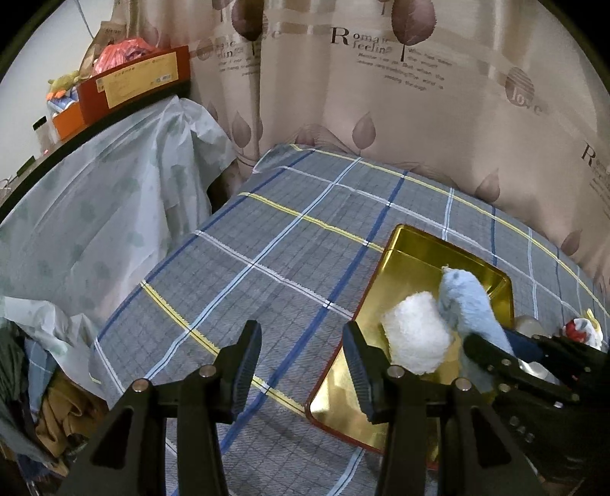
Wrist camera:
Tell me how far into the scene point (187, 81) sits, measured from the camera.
49.9 cm
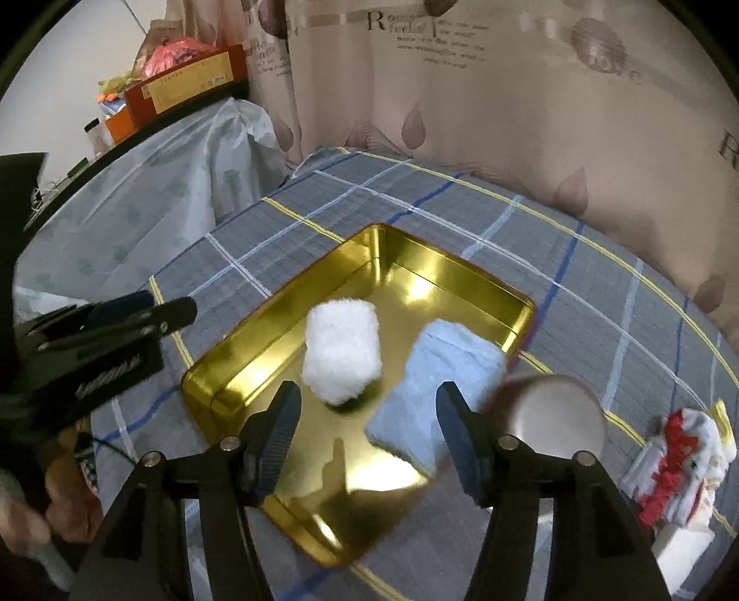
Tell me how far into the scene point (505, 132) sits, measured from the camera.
30.7 cm
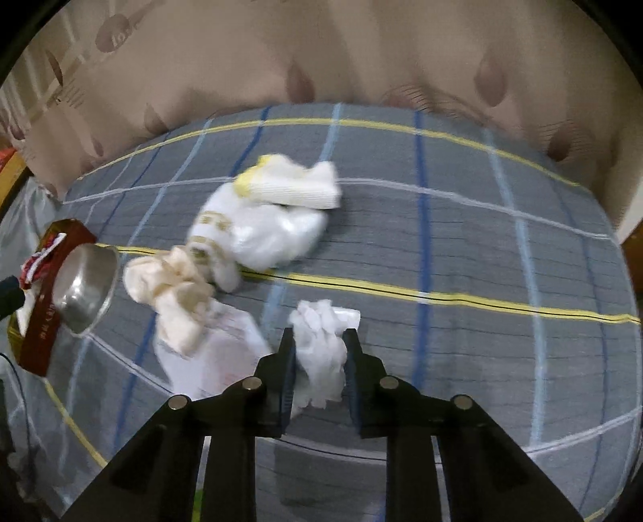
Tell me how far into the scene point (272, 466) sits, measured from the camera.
11.4 cm
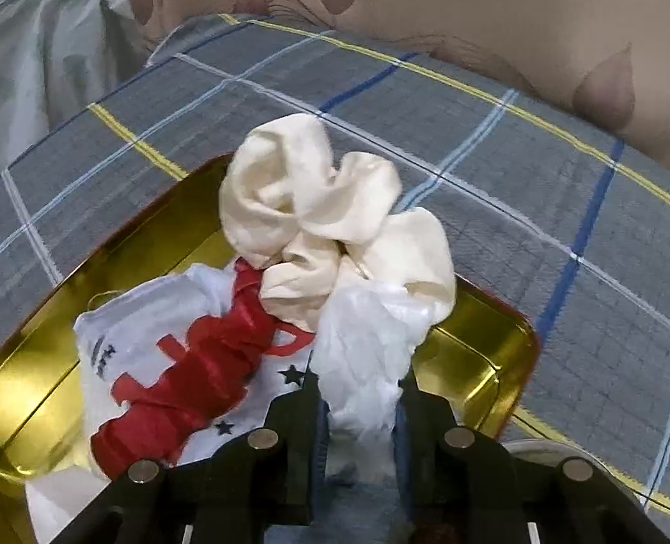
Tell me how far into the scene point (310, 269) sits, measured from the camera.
13.8 cm
